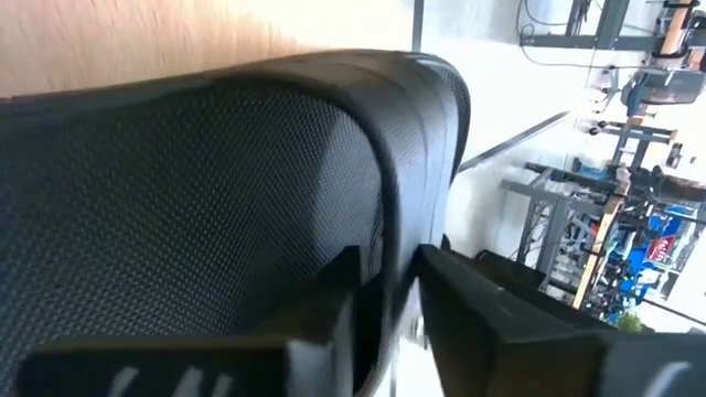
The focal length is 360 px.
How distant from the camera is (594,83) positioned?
143.43 inches

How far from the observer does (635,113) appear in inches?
129.04

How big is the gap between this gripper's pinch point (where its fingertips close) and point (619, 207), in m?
3.394

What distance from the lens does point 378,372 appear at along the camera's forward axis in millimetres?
95

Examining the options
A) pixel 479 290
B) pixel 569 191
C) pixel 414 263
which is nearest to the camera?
pixel 479 290

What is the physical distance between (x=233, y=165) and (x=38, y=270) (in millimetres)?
51

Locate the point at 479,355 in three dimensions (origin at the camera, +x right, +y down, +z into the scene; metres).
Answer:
(0.022, 0.029, 0.066)

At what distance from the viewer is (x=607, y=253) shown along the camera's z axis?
3.075 m

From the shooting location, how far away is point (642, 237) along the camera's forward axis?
3.096m

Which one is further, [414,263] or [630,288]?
[630,288]

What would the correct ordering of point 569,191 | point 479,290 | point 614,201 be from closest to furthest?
point 479,290 < point 614,201 < point 569,191

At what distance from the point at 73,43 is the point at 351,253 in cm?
11.0

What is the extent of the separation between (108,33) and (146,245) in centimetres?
7.6

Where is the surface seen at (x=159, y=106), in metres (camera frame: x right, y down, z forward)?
(-0.054, -0.025, 0.095)

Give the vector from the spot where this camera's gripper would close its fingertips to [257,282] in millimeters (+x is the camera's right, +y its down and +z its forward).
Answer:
(-44, 8, 7)

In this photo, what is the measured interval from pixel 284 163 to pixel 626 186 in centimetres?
342.9

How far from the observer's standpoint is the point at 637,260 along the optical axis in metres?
3.110

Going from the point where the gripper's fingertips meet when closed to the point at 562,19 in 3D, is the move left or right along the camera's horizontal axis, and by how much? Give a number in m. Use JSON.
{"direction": "right", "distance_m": 1.587}

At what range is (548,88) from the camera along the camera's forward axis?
309.4cm

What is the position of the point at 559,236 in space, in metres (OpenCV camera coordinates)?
(1.701, 0.310, 3.041)

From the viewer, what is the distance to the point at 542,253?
10.051ft

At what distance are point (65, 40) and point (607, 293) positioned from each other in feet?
13.033

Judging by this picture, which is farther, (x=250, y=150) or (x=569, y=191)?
(x=569, y=191)

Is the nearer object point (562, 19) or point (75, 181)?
point (75, 181)

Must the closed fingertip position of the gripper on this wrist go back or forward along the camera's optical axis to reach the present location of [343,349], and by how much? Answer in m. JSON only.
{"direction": "back", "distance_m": 0.040}

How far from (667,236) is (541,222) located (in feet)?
3.398

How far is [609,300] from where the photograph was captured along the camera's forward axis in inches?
126.23
